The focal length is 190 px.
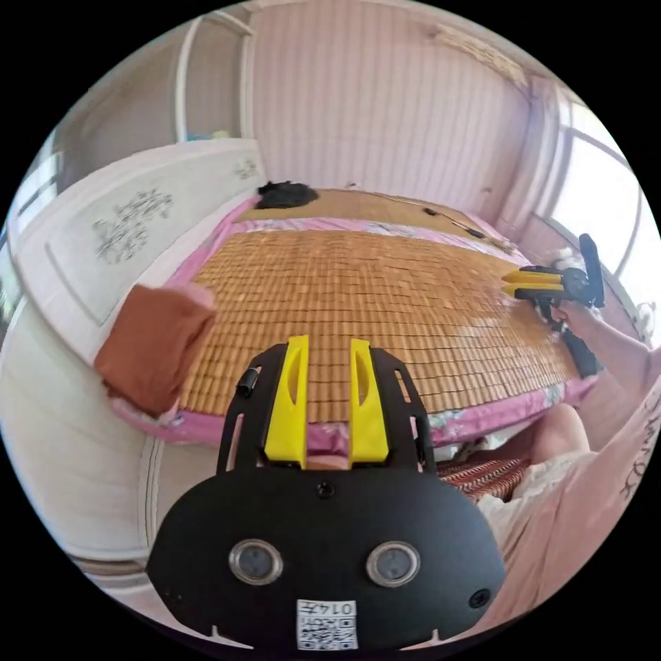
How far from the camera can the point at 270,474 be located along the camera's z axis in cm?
4.8
